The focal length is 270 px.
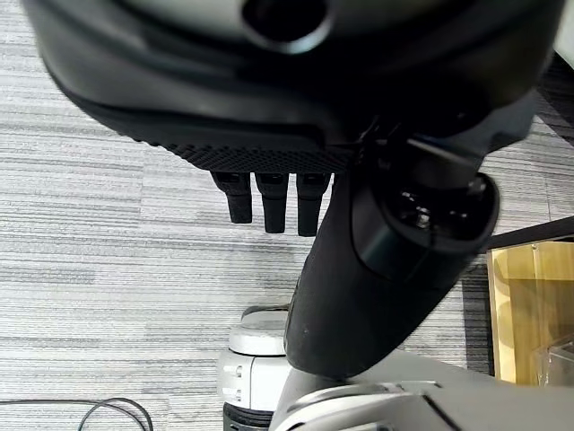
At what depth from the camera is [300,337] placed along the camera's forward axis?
9.3cm

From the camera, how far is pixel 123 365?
0.458 meters

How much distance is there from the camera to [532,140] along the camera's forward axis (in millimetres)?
642

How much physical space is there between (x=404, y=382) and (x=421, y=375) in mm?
17

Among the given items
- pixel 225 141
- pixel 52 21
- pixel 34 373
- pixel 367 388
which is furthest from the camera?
pixel 34 373

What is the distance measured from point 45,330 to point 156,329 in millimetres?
176

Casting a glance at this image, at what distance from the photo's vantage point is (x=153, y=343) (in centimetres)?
46.8

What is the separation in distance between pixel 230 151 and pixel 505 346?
0.555 metres

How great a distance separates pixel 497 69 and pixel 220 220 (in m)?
0.498

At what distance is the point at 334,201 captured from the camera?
6.5cm

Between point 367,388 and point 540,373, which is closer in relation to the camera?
point 367,388

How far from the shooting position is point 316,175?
0.434 ft

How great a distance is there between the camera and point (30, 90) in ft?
1.614

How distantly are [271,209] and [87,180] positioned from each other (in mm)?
476

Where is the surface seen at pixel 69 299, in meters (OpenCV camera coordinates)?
(-0.388, 0.125, 0.458)

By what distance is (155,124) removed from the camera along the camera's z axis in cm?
5.9

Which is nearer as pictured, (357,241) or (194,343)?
(357,241)

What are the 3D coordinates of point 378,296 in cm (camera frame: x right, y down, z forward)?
(1.8, 1.6, 6.2)

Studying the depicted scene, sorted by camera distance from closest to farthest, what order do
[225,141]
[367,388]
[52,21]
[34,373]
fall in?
[52,21], [225,141], [367,388], [34,373]

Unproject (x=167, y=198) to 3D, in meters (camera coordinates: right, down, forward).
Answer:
(-0.243, -0.048, 0.499)

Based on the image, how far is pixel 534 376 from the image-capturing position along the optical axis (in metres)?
0.450

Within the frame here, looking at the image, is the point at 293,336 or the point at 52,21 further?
the point at 293,336

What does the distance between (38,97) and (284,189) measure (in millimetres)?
613
